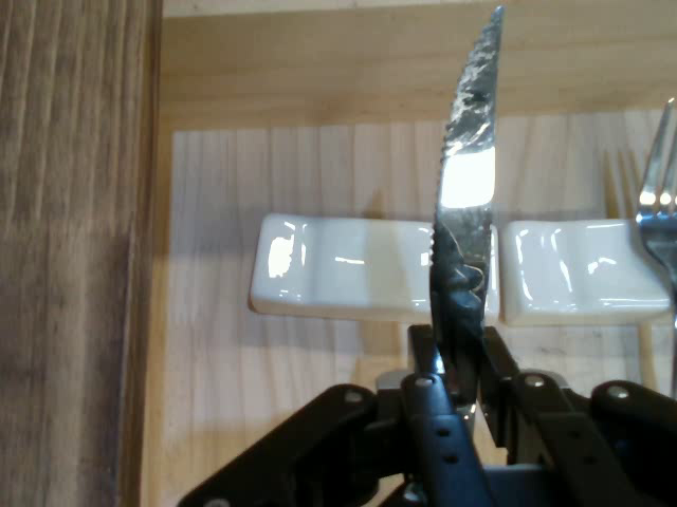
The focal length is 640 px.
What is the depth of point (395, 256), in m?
0.272
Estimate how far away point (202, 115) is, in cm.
29.7
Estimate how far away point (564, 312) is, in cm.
26.2
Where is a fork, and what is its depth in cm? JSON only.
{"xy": [657, 206], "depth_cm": 26.2}
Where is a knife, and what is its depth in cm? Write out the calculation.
Position in the image: (461, 235)
Opposite edges: (437, 202), (490, 206)
Size in the image = √((490 - 437)² + (206 - 202)²) = 53 px
Real size ≈ 1.3 cm
Distance = focal length × real size / size in the image = 640 × 1.3 / 53 = 15.7 cm
